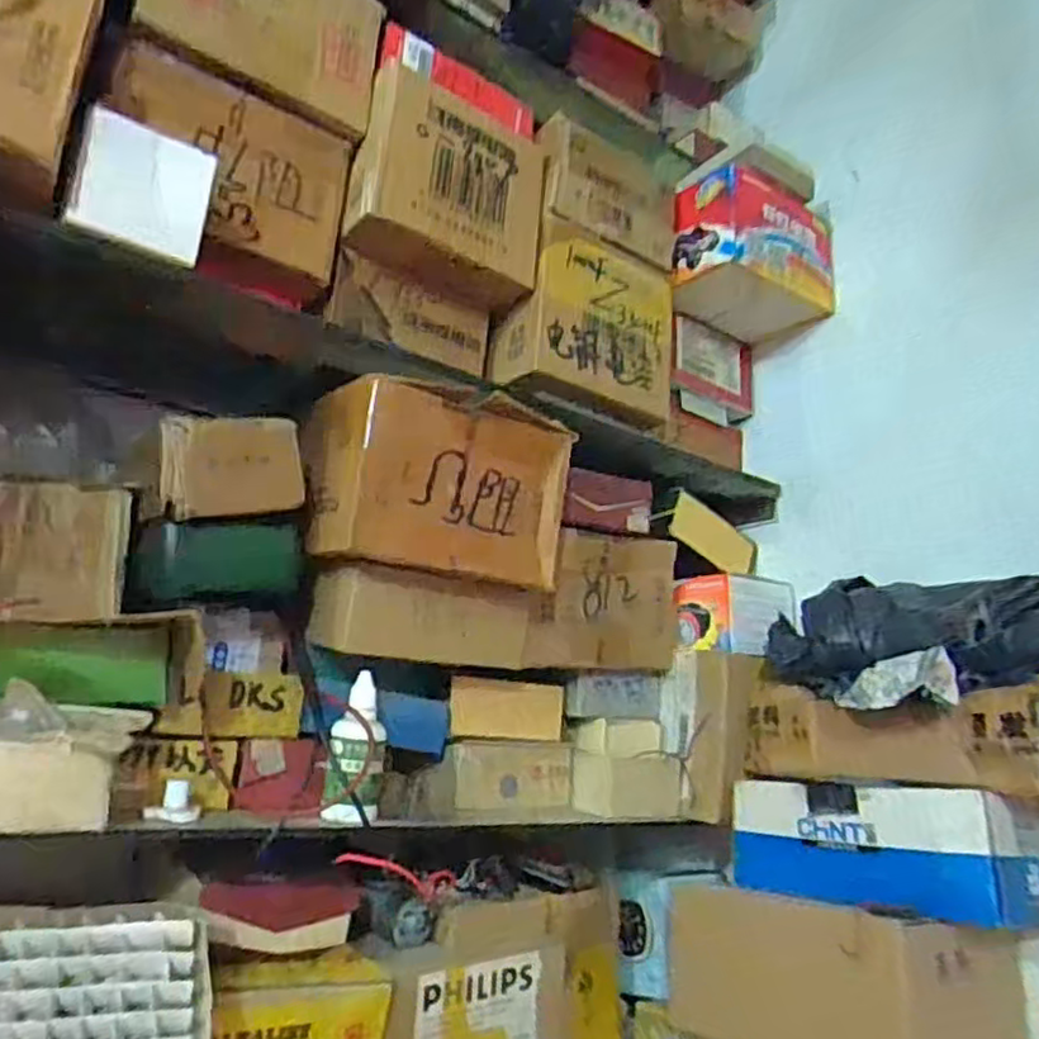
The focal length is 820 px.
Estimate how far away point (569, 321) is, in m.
0.65
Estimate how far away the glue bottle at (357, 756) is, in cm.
52.2
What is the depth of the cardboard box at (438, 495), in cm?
57.9
